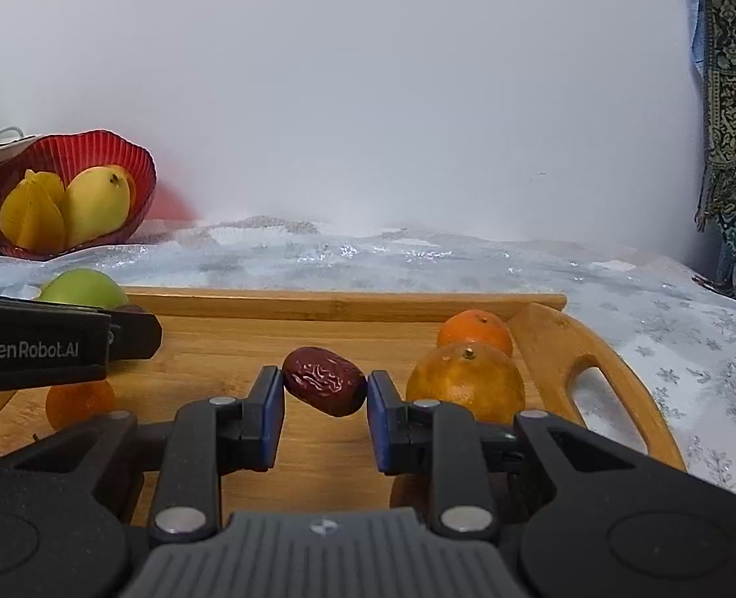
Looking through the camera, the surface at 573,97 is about 53 centimetres away.
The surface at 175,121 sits 58 centimetres from the camera.
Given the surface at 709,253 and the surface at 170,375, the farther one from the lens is the surface at 709,253.
